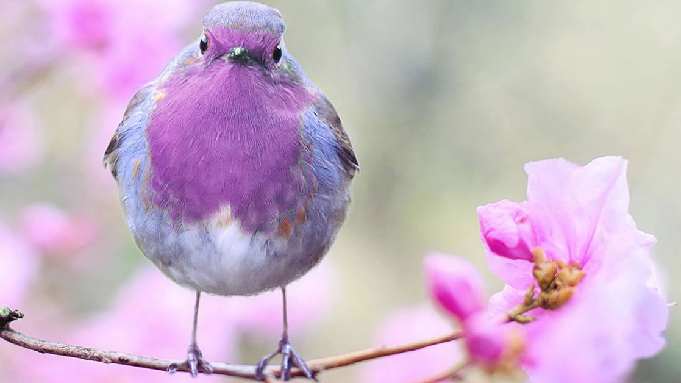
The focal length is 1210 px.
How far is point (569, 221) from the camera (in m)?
0.307
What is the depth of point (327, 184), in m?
0.341
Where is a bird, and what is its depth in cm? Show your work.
Location: (234, 169)
Opposite edges: (227, 4), (259, 376)
Span in the image = sqrt((259 - 227)**2 + (376 - 4)**2) = 373 px
Physical span ~ 10.3 cm
Depth = focal length * physical span / span in the image = 1210 * 10.3 / 373 = 33.4 cm
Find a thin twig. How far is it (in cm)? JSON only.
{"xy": [82, 355], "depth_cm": 28.8}
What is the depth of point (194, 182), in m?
0.327
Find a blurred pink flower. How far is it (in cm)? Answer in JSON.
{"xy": [598, 300], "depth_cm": 26.7}
